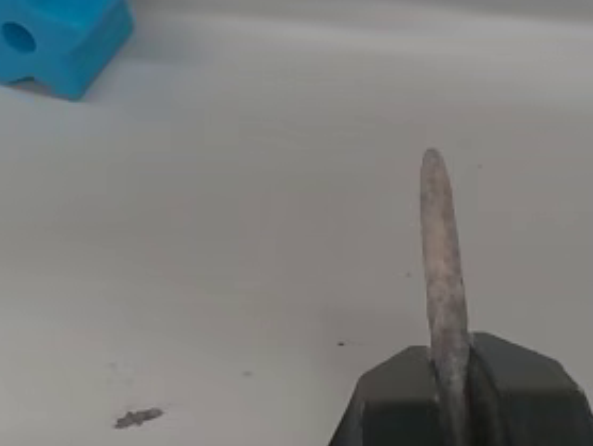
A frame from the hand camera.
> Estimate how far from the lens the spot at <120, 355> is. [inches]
5.6 inches
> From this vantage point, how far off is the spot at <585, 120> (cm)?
18.3 centimeters
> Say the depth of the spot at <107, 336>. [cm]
14.6 centimeters
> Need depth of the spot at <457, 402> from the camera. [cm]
8.2 centimeters
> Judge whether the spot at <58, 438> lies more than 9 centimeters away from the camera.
yes
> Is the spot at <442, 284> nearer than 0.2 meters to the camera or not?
yes
